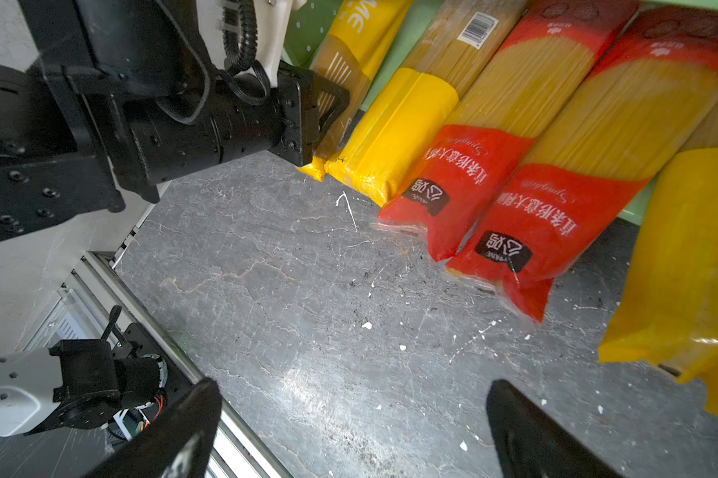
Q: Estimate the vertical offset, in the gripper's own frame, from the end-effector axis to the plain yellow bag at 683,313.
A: Down: 27 mm
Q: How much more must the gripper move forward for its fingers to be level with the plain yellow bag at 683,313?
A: ~69 mm
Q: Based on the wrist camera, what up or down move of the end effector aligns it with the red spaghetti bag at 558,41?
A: Up: 122 mm
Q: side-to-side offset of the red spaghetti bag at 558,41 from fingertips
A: Right: 175 mm
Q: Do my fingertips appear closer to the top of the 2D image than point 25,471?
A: Yes
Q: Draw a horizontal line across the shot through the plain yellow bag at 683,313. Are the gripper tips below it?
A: Yes
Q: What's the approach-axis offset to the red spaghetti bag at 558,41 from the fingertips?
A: ~226 mm
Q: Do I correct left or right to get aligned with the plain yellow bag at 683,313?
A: Right
